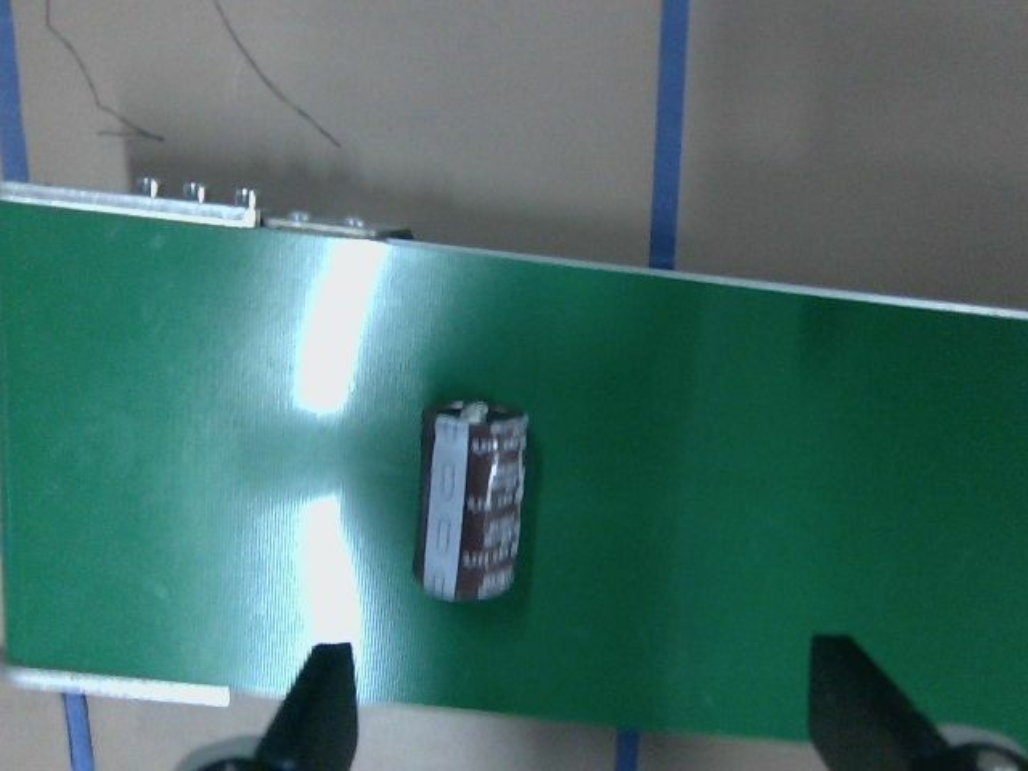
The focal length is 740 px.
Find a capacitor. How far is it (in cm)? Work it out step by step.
Location: (473, 440)
Endpoints: (465, 599), (476, 402)
Size in the image = sqrt((476 - 465)**2 + (599 - 402)**2) = 197 px
True size ~ 5.9 cm
Distance = focal length * true size / size in the image = 740 * 5.9 / 197 = 22.2 cm
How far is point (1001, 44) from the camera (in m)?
0.27
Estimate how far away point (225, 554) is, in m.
0.23
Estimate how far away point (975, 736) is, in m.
0.25
